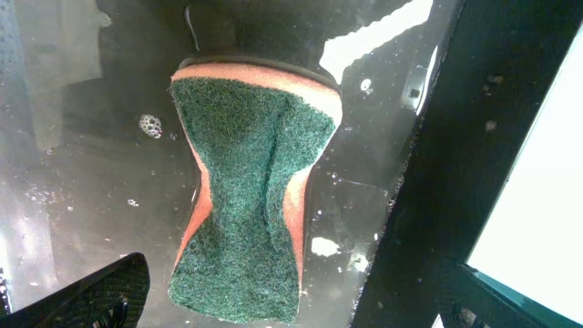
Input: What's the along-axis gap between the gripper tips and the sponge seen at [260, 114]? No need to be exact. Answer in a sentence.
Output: The forward offset of the sponge seen at [260, 114] from the gripper's fingertips along the gripper's pointing direction is 1 cm.
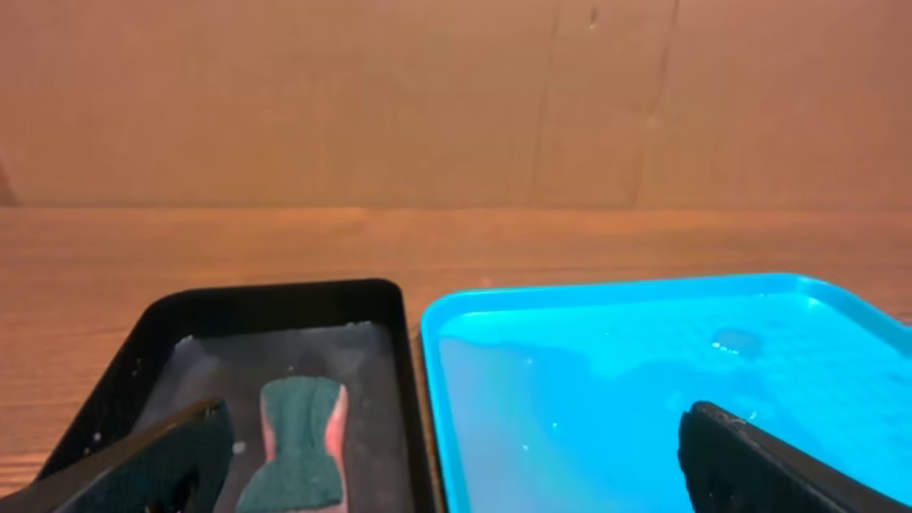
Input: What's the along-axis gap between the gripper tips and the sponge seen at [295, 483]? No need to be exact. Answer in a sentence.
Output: The forward offset of the sponge seen at [295, 483] from the gripper's fingertips along the gripper's pointing direction is 9 cm.
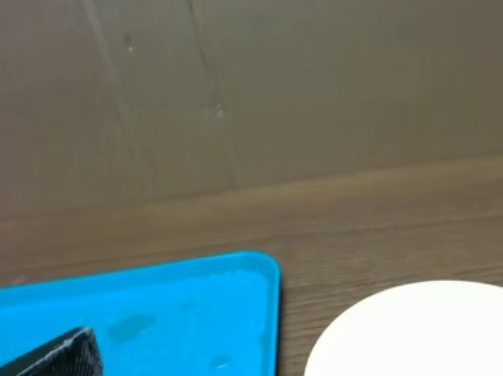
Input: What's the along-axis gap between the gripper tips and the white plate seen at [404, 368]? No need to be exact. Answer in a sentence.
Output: The forward offset of the white plate seen at [404, 368] from the gripper's fingertips along the gripper's pointing direction is 14 cm.
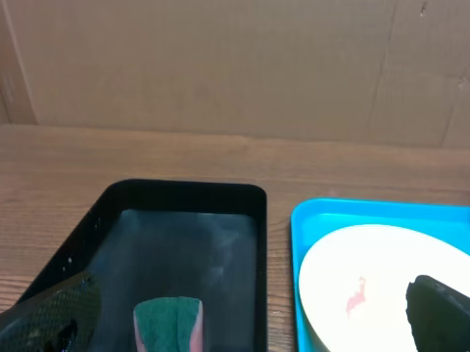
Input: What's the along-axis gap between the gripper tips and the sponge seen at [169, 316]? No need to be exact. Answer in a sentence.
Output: The forward offset of the sponge seen at [169, 316] from the gripper's fingertips along the gripper's pointing direction is 10 cm.
